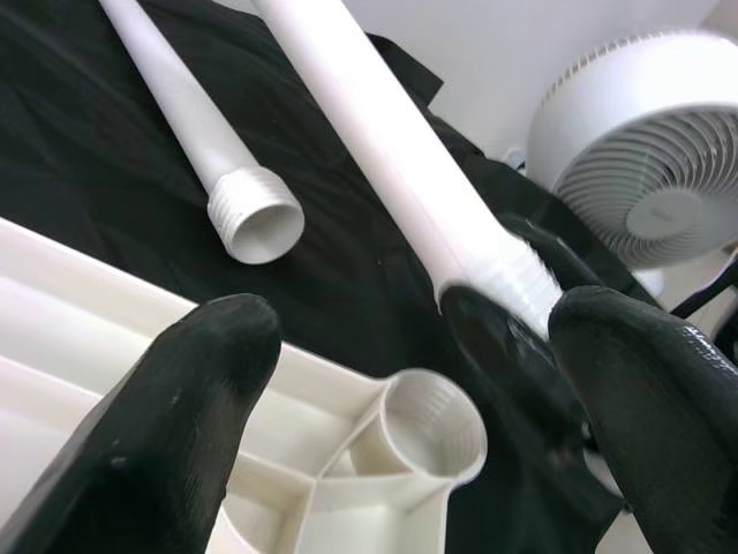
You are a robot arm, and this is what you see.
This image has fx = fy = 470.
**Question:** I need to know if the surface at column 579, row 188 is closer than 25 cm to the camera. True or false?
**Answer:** false

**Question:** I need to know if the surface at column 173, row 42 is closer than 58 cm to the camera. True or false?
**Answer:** true

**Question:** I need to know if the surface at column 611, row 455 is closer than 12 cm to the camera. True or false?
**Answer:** true

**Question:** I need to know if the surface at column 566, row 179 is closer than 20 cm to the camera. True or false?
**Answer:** false

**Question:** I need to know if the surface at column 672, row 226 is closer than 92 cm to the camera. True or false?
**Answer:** true

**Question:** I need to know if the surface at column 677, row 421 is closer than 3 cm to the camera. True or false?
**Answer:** false

